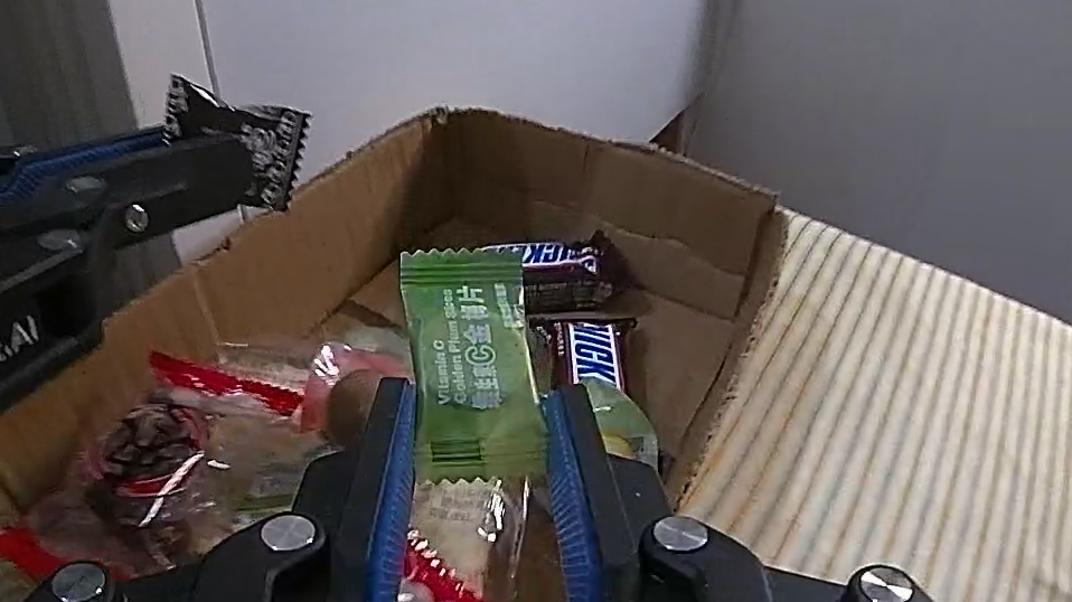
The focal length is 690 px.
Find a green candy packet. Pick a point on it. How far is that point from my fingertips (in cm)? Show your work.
Where the fingertips would meet: at (479, 420), depth ≈ 12.9 cm
Green candy packet: at (460, 299), depth ≈ 13.4 cm
Ahead = object depth - fingertip depth = 13.4 - 12.9 = 0.5 cm
Right of the fingertips ≈ -0.4 cm
Down from the fingertips ≈ -2.3 cm
Total distance = sqrt(ahead^2 + right^2 + down^2) = sqrt(0.5^2 + (-0.4)^2 + (-2.3)^2) = 2.4 cm
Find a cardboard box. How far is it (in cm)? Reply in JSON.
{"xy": [454, 178], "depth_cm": 32.5}
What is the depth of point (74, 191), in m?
0.099
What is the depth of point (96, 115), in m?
0.255
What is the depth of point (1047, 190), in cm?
54.2
